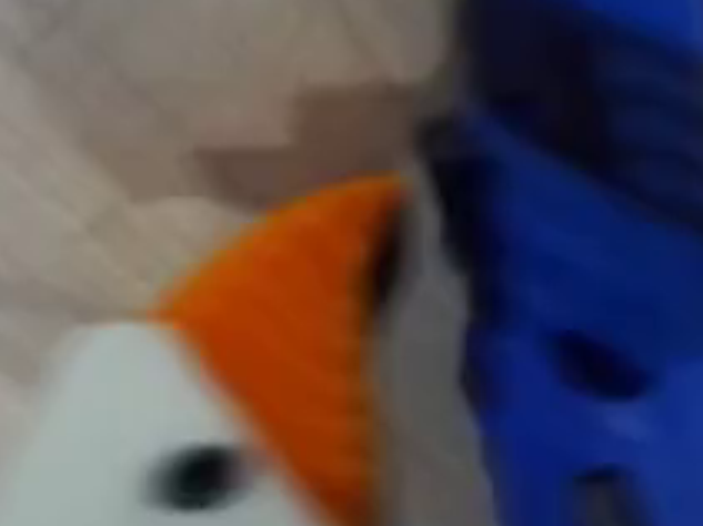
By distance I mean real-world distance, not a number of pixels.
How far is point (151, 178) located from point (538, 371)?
0.07m

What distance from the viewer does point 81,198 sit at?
211 millimetres

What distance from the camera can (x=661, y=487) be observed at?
0.20 metres

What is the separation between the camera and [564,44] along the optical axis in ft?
0.51

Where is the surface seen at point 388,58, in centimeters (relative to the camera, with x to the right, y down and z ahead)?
(0.6, -3.2, 19.3)

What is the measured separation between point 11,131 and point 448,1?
0.07 m

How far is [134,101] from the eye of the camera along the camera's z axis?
0.20 meters

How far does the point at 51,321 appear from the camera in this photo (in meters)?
0.23

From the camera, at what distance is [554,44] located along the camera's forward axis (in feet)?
0.51

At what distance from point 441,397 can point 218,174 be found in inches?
2.55

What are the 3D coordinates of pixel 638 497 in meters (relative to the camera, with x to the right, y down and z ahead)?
(0.047, 0.039, 0.198)

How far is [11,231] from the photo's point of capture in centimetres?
21.6

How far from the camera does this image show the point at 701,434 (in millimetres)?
191

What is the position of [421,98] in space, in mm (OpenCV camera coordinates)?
(11, -27, 197)

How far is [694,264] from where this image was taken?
16.3 cm
